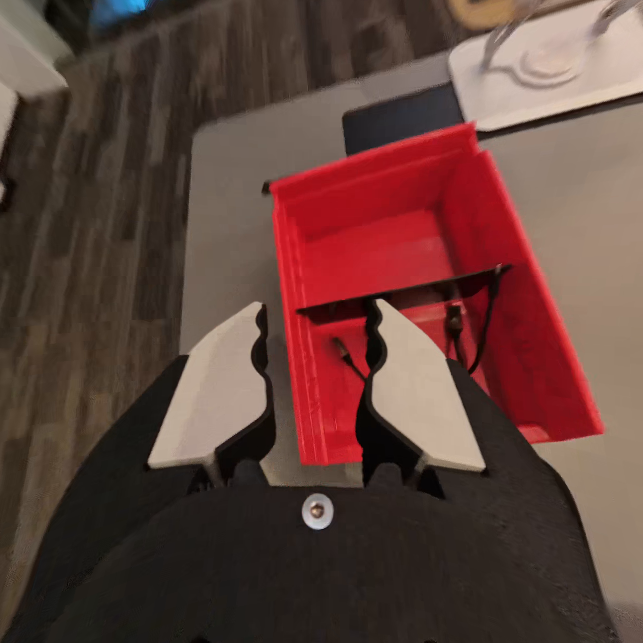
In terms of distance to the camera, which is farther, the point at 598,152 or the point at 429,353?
the point at 598,152

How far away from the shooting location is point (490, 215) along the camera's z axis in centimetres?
25.6

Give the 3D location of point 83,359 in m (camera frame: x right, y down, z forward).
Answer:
(-1.199, 0.192, 1.361)

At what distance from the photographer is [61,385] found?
1354 mm

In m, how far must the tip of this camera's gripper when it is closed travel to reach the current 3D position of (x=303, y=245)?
0.241

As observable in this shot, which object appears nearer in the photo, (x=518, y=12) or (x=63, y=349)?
(x=518, y=12)

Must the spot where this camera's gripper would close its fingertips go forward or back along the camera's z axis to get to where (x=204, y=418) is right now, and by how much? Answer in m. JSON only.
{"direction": "back", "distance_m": 0.074}

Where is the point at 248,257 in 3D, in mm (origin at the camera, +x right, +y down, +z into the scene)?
(-108, -95, 400)

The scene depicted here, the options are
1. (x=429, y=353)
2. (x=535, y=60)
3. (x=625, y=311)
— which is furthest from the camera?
(x=535, y=60)

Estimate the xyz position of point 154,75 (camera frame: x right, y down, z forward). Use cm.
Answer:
(-114.7, -169.2, 185.3)

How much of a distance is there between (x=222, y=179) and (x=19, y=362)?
72.31 inches

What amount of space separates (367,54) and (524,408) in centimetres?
189.7

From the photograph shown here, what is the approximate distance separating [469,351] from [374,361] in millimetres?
246

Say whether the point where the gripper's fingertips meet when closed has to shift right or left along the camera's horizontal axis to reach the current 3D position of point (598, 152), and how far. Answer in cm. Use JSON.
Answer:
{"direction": "right", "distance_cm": 33.4}

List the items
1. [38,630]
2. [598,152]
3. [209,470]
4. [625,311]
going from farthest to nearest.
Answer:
[598,152], [625,311], [209,470], [38,630]

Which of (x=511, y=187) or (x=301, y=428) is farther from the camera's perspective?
(x=511, y=187)

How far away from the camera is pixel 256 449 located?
0.071 m

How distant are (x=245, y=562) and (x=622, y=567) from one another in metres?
0.375

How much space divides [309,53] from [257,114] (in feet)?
5.173

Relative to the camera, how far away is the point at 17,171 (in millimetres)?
1953

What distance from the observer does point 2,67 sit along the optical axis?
6.457 ft

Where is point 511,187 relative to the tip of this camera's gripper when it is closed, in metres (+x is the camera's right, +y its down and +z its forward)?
(0.239, -0.160, 0.194)

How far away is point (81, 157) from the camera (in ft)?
5.931

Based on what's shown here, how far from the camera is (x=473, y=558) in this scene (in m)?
0.044

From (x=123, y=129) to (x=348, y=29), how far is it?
1.522 meters

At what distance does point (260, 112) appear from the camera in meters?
0.472

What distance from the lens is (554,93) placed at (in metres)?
0.351
